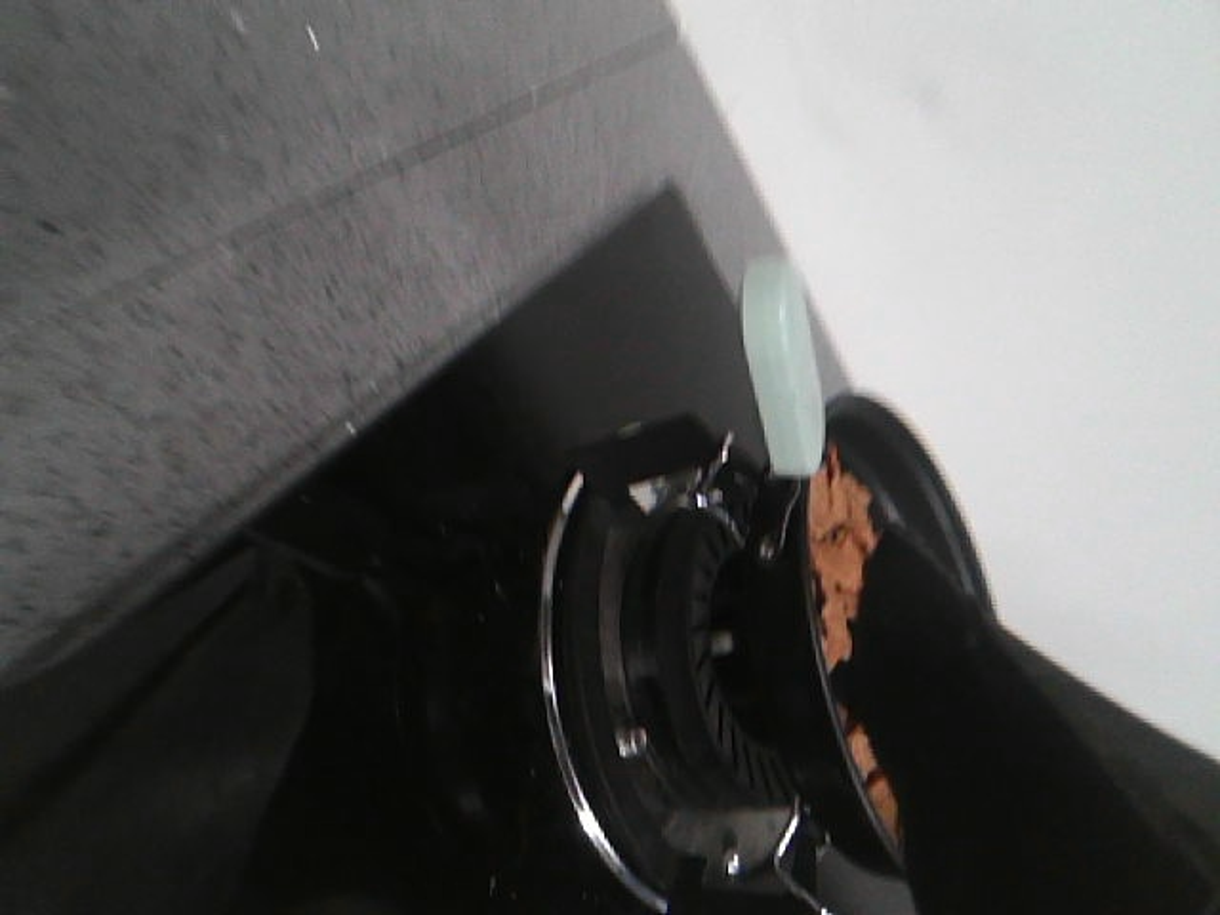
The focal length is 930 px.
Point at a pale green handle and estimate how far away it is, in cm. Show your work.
Location: (776, 332)
Edge pixels: (765, 257), (800, 475)
Size in the image = √((800 - 765)² + (475 - 257)²) = 221 px
Actual size ≈ 5.6 cm
Distance = focal length · actual size / size in the image = 930 · 5.6 / 221 = 23.6 cm
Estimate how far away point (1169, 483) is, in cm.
52.6
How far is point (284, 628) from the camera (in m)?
0.102
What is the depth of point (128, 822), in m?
0.074
